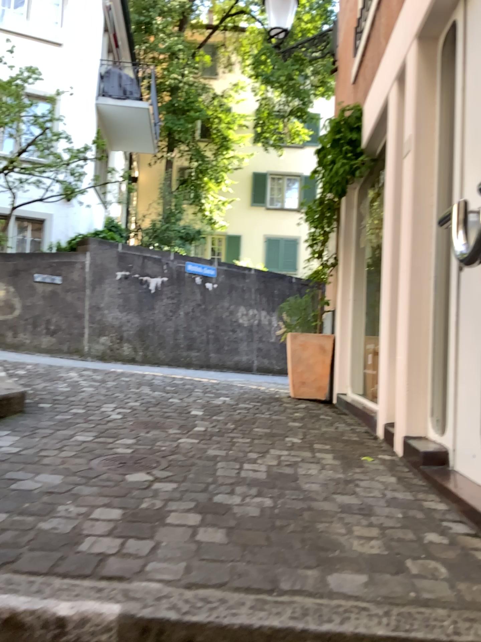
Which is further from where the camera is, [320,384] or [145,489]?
[320,384]

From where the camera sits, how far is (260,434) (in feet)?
9.27

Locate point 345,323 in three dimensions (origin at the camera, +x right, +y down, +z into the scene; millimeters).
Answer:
(973, 41, 4945)

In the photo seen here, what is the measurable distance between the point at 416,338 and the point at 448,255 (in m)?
0.45

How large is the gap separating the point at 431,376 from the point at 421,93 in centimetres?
136

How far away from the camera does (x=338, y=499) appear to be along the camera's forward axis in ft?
5.81

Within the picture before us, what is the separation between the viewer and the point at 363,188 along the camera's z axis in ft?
15.6

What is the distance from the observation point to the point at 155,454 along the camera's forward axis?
2.25 metres

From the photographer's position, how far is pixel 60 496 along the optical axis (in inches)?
65.4

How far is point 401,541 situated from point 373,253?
3773 mm

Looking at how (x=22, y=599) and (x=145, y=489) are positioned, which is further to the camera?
(x=145, y=489)

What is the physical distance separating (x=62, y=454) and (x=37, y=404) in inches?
47.4

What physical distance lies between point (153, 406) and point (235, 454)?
1.31 m

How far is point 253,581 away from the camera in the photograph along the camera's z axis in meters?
1.18

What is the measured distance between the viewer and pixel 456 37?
7.31ft

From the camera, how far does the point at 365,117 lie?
12.4ft

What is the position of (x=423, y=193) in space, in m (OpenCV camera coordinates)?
(0.88, -0.61, 2.57)

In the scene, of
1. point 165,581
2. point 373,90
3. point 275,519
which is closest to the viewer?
point 165,581

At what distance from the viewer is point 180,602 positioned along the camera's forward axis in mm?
1081

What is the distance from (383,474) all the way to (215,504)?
2.68 feet

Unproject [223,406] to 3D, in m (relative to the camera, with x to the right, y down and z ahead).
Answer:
(-0.13, 0.61, 3.69)

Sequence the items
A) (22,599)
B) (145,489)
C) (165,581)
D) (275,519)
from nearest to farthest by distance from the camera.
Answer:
(22,599) < (165,581) < (275,519) < (145,489)

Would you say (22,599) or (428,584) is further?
(428,584)
